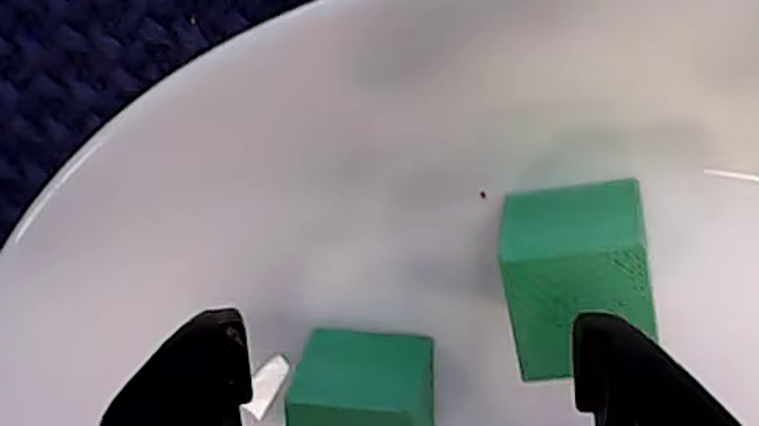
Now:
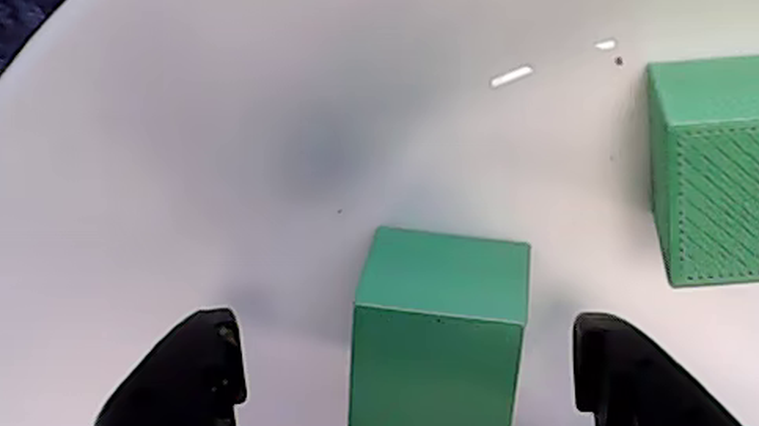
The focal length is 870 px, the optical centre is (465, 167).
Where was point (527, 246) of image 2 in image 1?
[430, 339]
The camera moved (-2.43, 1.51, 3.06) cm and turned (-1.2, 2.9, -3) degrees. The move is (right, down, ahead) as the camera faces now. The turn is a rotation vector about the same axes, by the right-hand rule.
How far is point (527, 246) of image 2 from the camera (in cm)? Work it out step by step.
In image 1: (430, 339)
Lens distortion: small
Corrected for the turn = (430, 339) rotated by (1.2, -2.9, 3) degrees = (378, 318)
Disparity in x = 378 - 527 = -149 px
Pixels from centre = 378 - 465 = -87 px
Depth = (focal length * move right - pixels from centre * move ahead) / disparity = (870 * (-2.43) - (-87) * 3.06) / (-149) = (-2114.1 - (-266.22)) / (-149) = -1847.88 / (-149) = 12.4 cm
